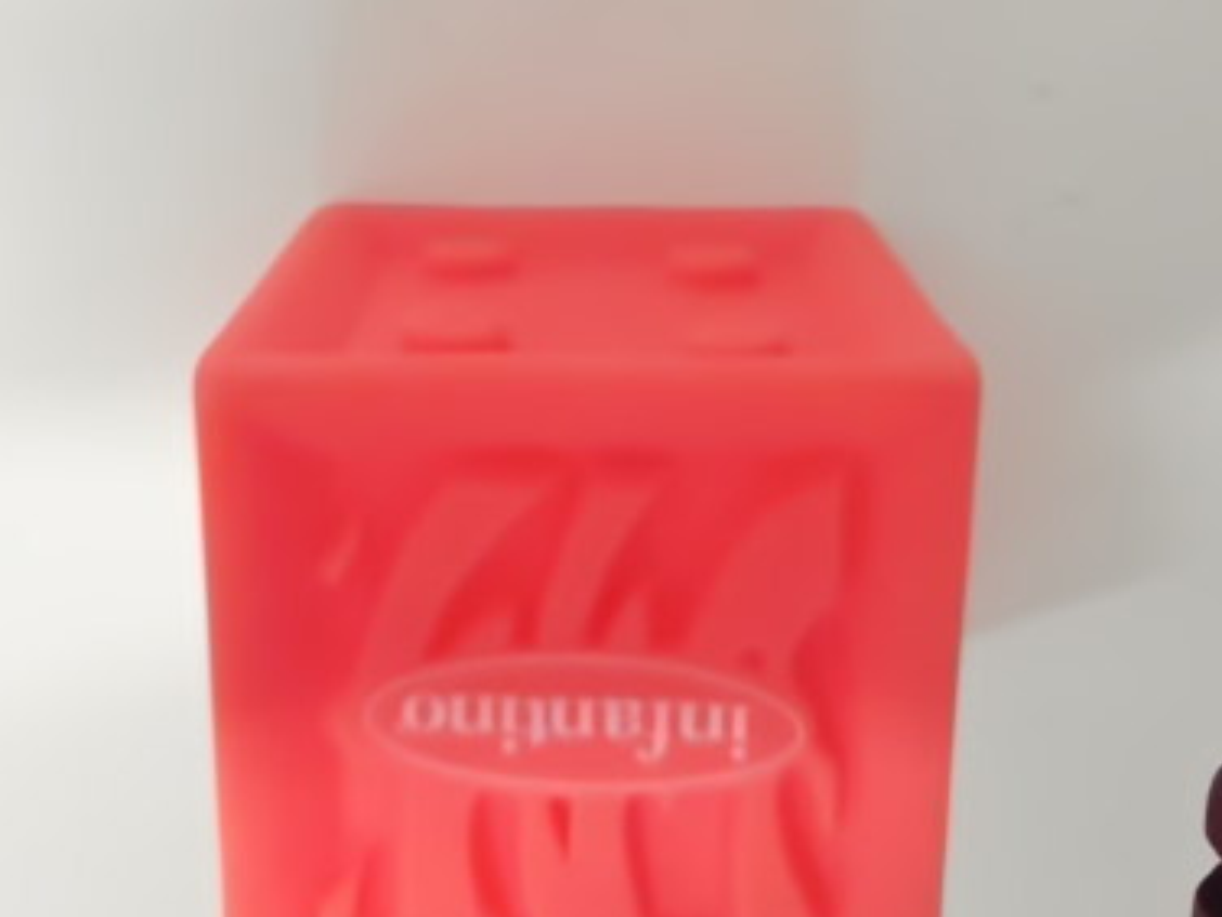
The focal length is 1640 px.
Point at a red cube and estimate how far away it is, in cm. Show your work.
Location: (593, 495)
Edge pixels: (213, 611), (960, 620)
Span in pixels = √((960 − 213)² + (620 − 611)²) = 747 px
Actual span ≈ 5.3 cm
Depth = focal length × actual span / span in pixels = 1640 × 5.3 / 747 = 11.6 cm
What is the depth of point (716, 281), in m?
0.138
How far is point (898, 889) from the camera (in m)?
0.124
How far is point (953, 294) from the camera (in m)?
0.164
